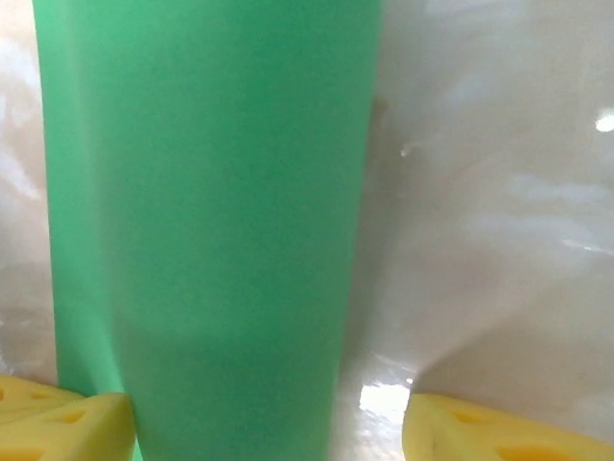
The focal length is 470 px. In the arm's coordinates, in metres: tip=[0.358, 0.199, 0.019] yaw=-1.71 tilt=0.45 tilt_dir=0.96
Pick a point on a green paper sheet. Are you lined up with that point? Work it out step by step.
Green paper sheet: pixel (208, 70)
Where the gripper would land: (271, 415)
Offset right in the image ≈ -0.002 m
Offset up in the image ≈ 0.063 m
Image right, in the arm's axes = (cos(yaw), sin(yaw)) = (cos(-1.71), sin(-1.71)) = (-0.139, -0.990)
Image up, in the arm's axes = (-sin(yaw), cos(yaw)) = (0.990, -0.139)
Move = offset right × image right + offset up × image up = -0.002 × (-0.139, -0.990) + 0.063 × (0.990, -0.139) = (0.063, -0.007) m
Target = tip + move = (0.358, 0.199) + (0.063, -0.007) = (0.421, 0.192) m
Length of the move = √(0.063² + (-0.007)²) = 0.063 m
Lined up (within 0.02 m)? 0.063 ≥ 0.02, so no
